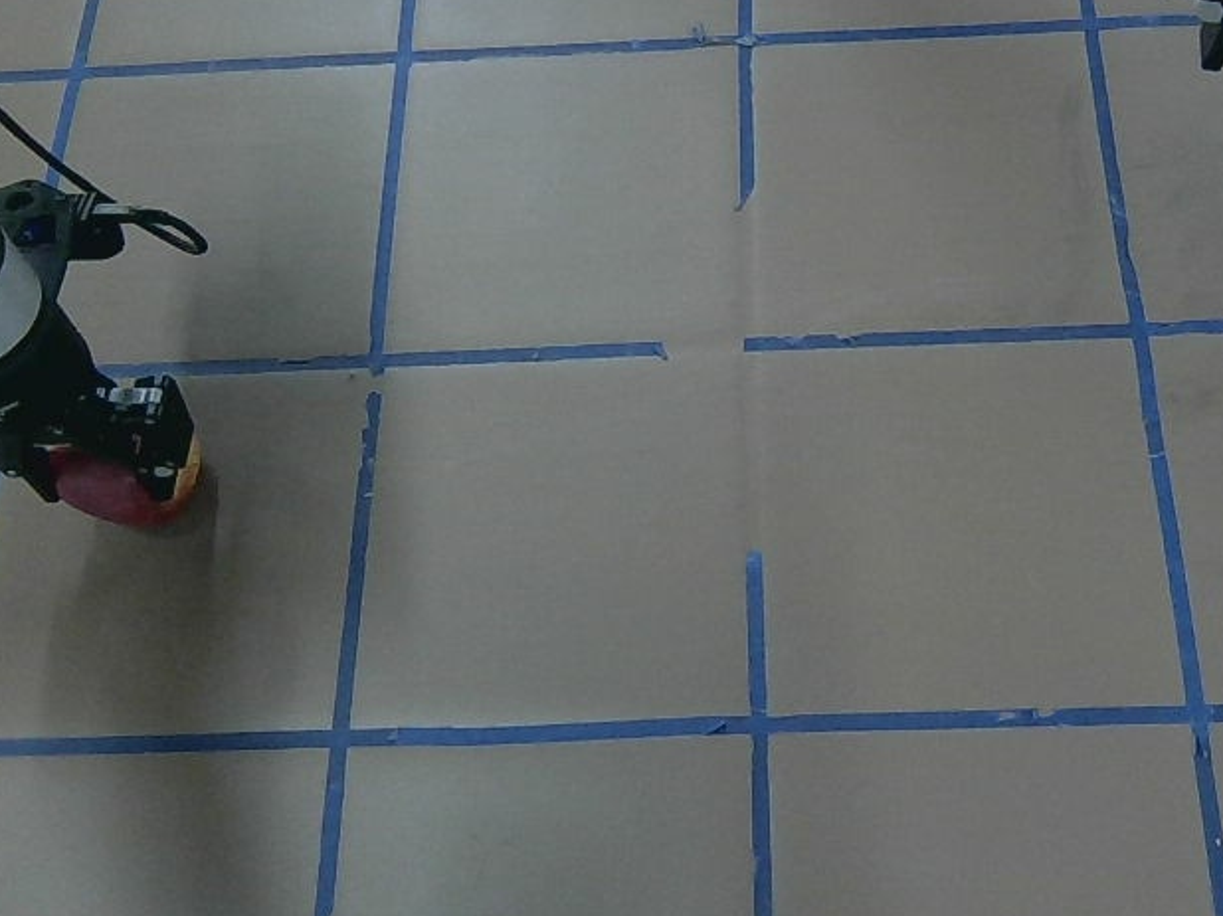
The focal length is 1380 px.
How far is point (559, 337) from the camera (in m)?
0.895
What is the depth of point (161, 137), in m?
0.980
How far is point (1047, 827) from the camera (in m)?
0.754
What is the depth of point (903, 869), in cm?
74.8
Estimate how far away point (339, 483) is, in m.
0.862
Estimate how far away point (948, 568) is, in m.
0.817
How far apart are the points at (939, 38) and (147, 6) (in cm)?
58.7
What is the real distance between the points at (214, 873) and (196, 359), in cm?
32.3
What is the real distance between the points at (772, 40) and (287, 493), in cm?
45.3
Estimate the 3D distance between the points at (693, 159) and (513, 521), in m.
0.279
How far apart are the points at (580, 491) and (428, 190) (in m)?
0.248
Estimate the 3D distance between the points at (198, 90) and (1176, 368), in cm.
70.0
